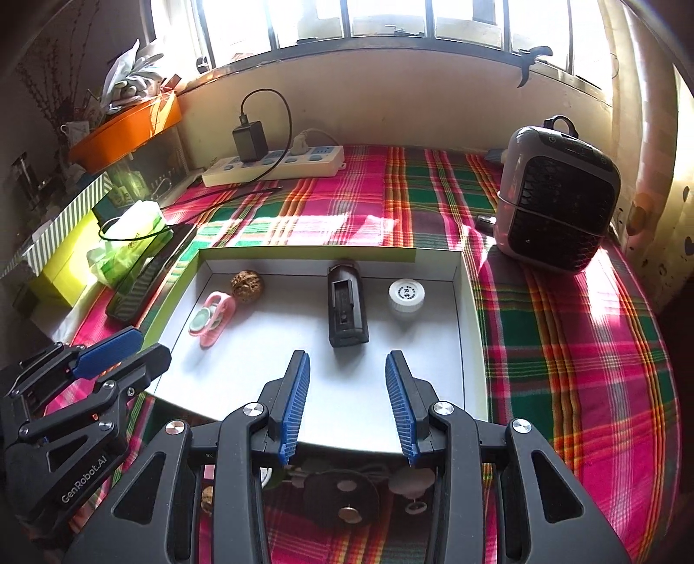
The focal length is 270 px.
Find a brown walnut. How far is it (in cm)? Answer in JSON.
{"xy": [247, 285], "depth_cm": 21.0}
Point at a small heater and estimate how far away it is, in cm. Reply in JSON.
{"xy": [560, 203], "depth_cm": 15.7}
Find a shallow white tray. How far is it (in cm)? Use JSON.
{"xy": [468, 325], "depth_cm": 16.4}
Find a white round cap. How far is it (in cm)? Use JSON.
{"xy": [407, 295], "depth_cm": 18.8}
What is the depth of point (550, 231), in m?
0.177
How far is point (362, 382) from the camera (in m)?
0.170
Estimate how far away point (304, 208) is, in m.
0.312
